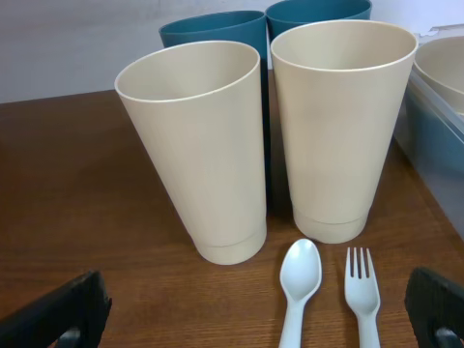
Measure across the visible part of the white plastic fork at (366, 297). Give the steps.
Real size: about 2.4 cm
Endpoints: (346, 297), (379, 297)
Size in the image = 379 - 346 = 33 px
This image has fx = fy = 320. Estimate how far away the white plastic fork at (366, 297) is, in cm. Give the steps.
Depth = focal length * real size / size in the image = 320 * 2.4 / 33 = 23.3 cm
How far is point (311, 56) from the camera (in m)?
0.239
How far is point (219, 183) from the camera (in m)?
0.207
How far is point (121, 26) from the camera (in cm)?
54.4
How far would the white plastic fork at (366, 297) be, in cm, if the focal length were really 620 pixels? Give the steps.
Depth = focal length * real size / size in the image = 620 * 2.4 / 33 = 45.1 cm
